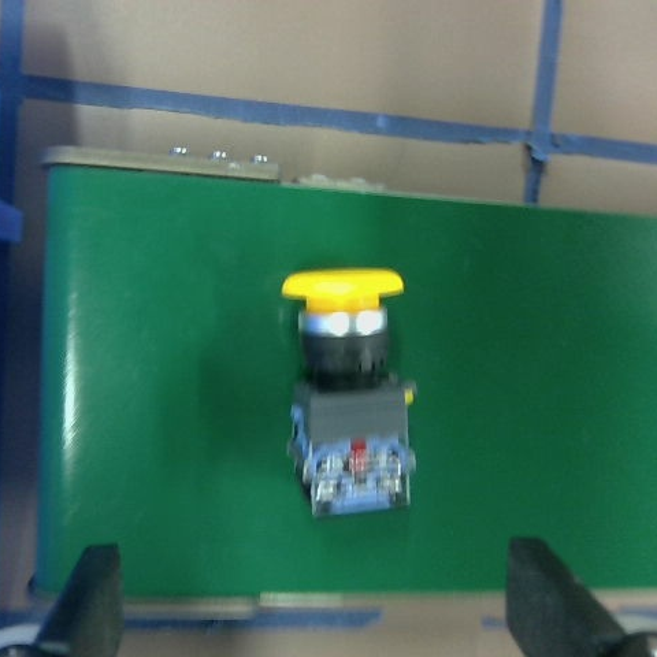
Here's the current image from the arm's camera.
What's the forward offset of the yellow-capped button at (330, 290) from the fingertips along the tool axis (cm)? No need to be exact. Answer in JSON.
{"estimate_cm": 6}
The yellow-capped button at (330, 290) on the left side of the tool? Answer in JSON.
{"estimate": false}
